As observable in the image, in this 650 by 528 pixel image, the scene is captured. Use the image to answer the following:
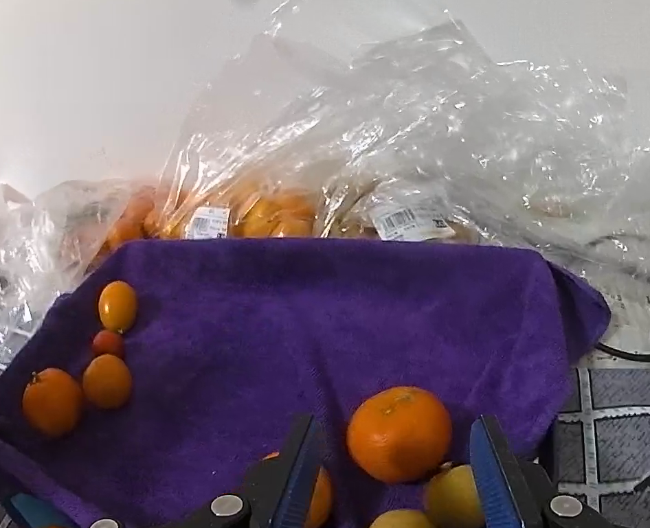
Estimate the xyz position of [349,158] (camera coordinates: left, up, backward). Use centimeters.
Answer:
(-1.8, 8.8, -34.6)

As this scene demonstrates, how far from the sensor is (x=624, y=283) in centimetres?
23.1

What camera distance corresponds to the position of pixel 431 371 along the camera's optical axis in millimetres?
201

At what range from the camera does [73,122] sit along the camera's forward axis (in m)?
0.487

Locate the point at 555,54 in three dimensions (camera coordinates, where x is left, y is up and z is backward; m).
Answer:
(-0.185, 0.187, -0.291)

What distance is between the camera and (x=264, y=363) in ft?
0.760

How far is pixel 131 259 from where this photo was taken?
327 millimetres

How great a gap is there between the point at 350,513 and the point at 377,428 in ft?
0.122

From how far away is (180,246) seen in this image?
1.025 ft

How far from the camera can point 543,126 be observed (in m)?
0.269

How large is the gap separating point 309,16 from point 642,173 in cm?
30.9

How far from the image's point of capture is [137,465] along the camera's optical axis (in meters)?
0.185

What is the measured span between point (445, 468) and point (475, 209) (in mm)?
179

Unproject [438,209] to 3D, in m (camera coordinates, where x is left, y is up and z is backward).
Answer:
(-0.075, 0.038, -0.278)

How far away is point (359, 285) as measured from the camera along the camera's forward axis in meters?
0.259

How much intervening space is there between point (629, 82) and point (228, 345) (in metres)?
0.382

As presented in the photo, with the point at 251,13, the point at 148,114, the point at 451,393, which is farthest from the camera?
the point at 148,114

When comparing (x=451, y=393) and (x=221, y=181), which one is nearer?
(x=451, y=393)

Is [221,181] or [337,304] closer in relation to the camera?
[337,304]

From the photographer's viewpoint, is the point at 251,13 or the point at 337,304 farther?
the point at 251,13

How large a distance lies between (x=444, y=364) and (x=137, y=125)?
0.445 metres

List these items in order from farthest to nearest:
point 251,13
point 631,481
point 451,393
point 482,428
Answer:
1. point 251,13
2. point 451,393
3. point 631,481
4. point 482,428

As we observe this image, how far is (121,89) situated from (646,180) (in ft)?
1.774
